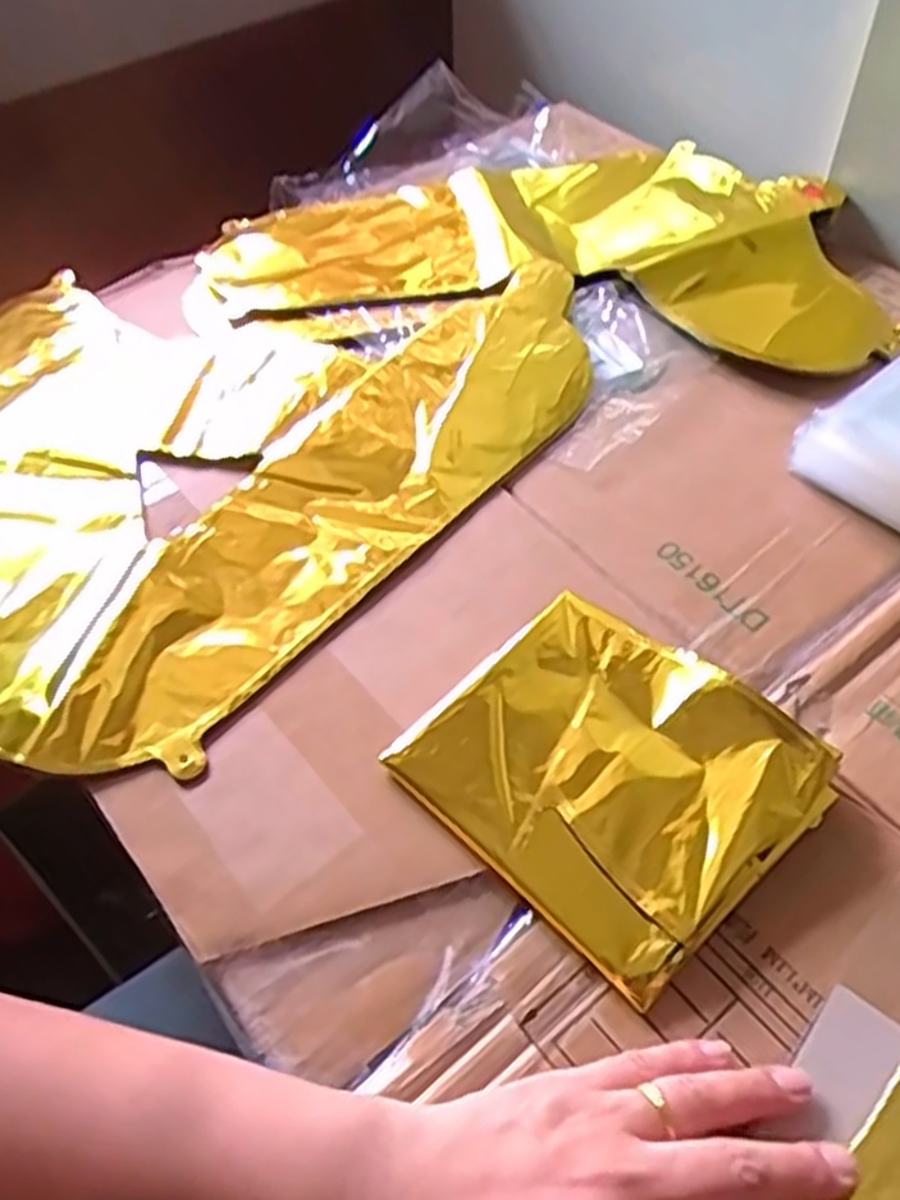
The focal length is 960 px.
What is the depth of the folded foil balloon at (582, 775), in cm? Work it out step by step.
Edges: (491, 654), (743, 898)
Actual size ≈ 14.2 cm
Size in pixels = sqrt((743 - 491)^2 + (898 - 654)^2) = 351 px
Depth = focal length * actual size / size in pixels = 960 * 14.2 / 351 = 38.8 cm
